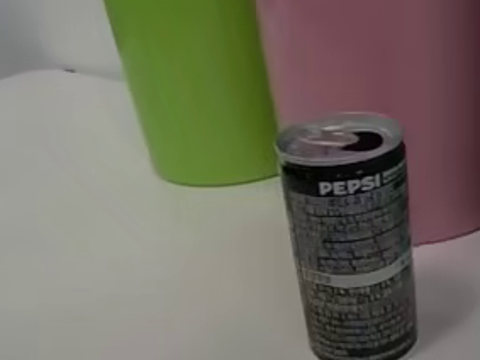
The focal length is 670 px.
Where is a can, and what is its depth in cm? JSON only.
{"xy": [345, 192], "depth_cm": 25.4}
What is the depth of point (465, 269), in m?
0.367
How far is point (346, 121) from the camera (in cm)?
28.5
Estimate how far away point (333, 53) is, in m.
0.343
